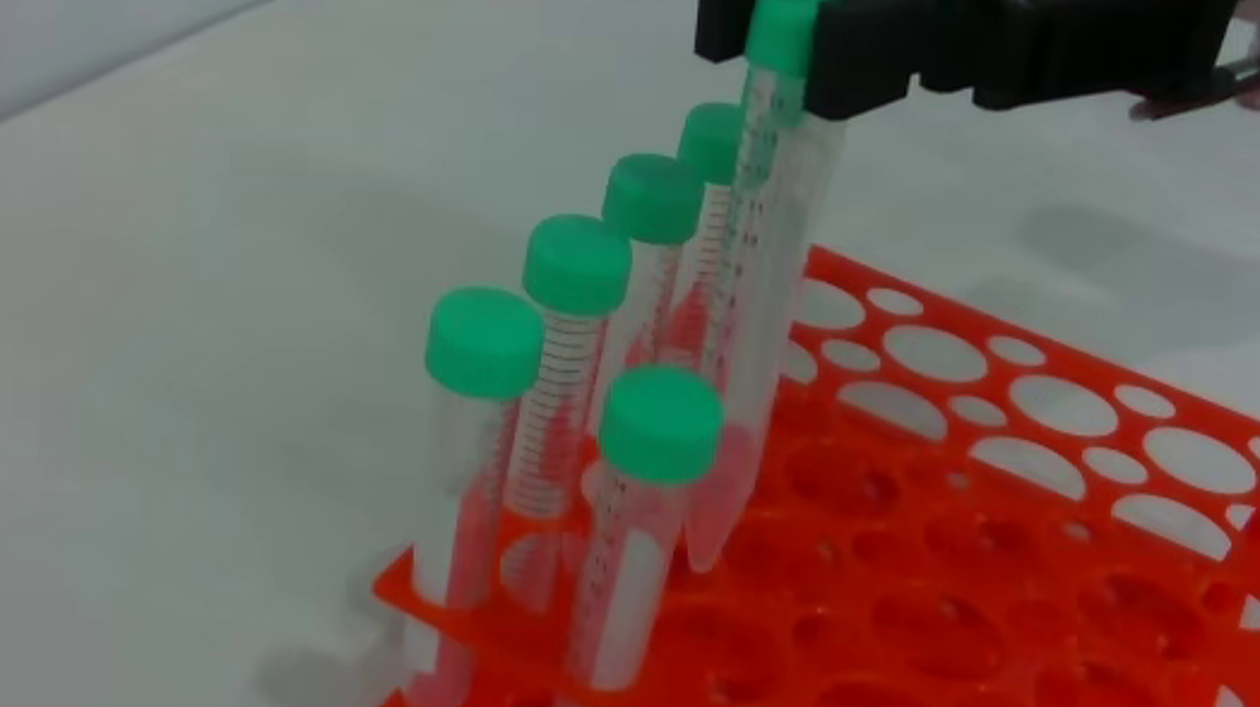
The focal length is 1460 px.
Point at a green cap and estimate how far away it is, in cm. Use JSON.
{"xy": [660, 436], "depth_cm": 24.4}
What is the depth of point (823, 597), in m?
0.324
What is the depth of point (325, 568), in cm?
37.6
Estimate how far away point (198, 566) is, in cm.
37.0
